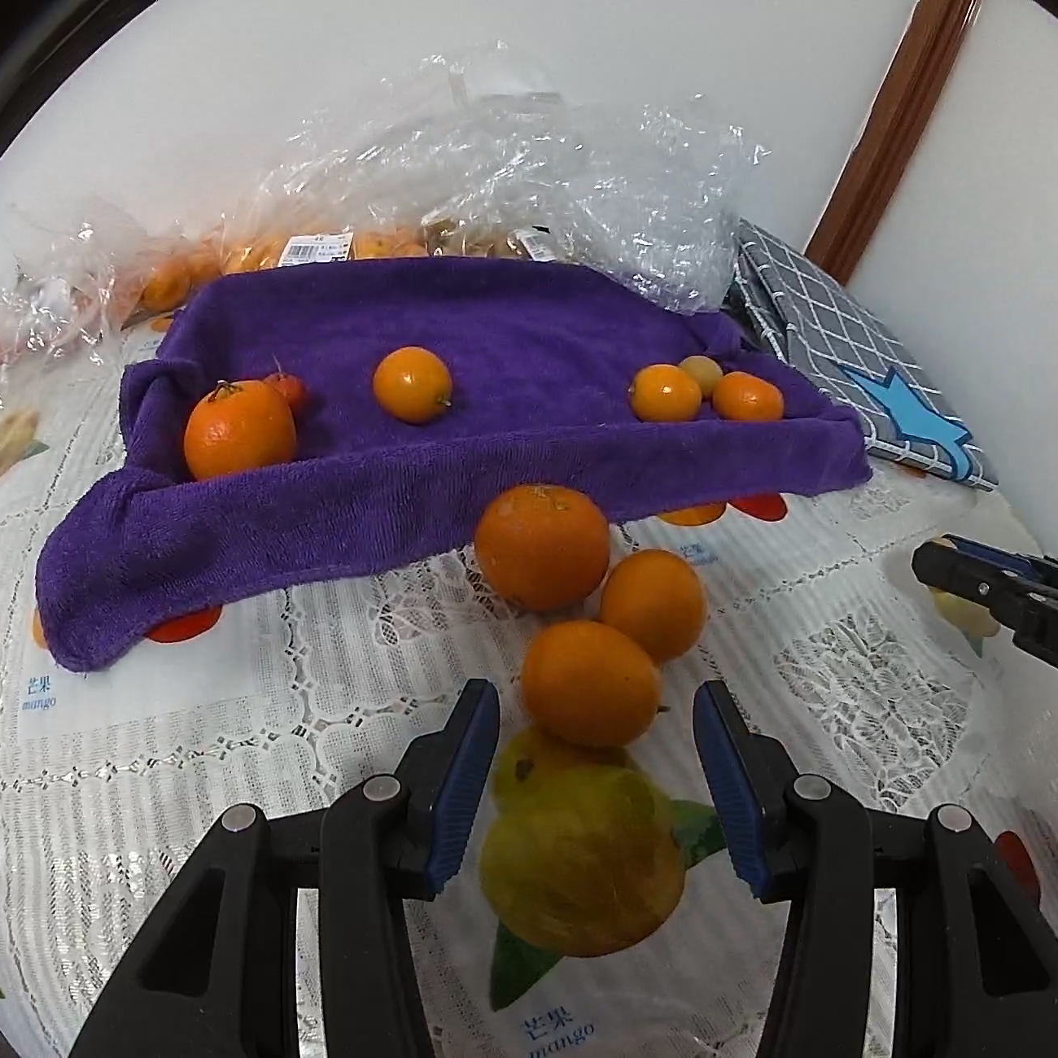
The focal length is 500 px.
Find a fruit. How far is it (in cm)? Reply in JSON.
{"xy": [543, 538], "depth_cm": 13.8}
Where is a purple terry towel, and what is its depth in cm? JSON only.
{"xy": [543, 351], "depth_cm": 26.6}
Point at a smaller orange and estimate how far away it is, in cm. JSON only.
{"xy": [411, 380], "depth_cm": 17.7}
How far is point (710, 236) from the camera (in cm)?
32.5
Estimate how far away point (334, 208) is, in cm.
27.6
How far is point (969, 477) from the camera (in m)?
0.343
